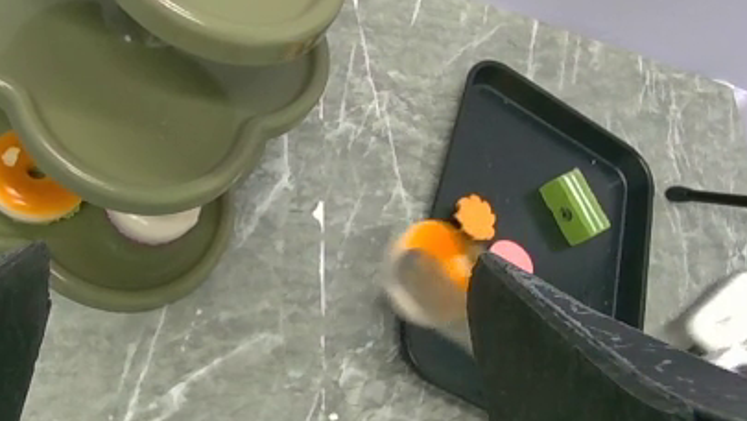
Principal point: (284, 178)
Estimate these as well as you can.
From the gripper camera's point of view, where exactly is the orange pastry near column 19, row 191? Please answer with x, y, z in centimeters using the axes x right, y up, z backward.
(-17.5, -0.8, -47.3)
